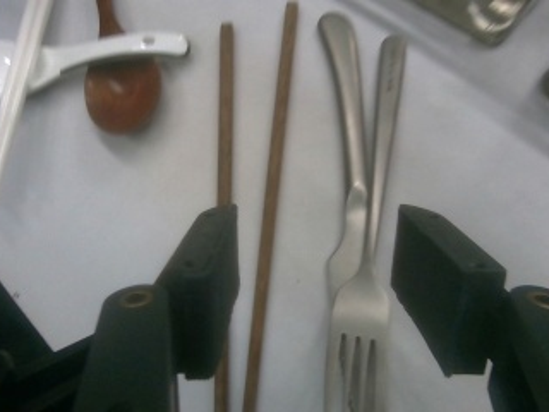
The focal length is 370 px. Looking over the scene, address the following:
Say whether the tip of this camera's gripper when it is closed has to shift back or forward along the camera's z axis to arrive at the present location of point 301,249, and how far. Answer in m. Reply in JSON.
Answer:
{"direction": "forward", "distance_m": 0.060}

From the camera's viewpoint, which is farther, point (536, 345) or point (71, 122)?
point (71, 122)

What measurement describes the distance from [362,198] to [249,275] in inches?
2.49

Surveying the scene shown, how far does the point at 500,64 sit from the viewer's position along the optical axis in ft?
0.63

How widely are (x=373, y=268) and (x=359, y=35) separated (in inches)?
5.11

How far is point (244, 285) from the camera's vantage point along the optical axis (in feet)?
0.56

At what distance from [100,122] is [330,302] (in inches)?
5.56

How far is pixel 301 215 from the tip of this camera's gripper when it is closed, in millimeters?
65

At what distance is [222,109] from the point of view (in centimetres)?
19.7

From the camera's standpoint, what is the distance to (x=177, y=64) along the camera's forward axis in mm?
211

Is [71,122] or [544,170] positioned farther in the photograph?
[71,122]

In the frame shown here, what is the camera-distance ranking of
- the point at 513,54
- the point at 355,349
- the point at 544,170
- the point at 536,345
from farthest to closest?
the point at 513,54 → the point at 544,170 → the point at 355,349 → the point at 536,345

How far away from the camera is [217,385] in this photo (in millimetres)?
157

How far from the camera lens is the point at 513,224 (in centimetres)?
16.6

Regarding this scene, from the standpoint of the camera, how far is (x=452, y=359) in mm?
71

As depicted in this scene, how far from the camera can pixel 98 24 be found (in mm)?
226

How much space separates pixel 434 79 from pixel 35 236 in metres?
0.22

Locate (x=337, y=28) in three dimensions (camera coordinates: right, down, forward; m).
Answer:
(0.034, -0.097, 0.203)

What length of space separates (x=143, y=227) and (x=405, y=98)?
14.7cm

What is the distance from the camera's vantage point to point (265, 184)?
184 millimetres

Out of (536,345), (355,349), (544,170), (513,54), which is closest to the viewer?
(536,345)

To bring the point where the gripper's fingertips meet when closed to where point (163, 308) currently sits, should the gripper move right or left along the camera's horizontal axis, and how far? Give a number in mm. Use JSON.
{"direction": "left", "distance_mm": 31}

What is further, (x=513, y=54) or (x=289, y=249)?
(x=513, y=54)

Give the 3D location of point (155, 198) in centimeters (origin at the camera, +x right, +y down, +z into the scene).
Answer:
(-5.9, -0.4, 18.7)

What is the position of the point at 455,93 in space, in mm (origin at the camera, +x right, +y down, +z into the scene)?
(93, -58, 189)

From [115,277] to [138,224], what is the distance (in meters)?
0.03

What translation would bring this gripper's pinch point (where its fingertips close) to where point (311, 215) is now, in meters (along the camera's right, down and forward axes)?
(0.006, -0.002, 0.064)
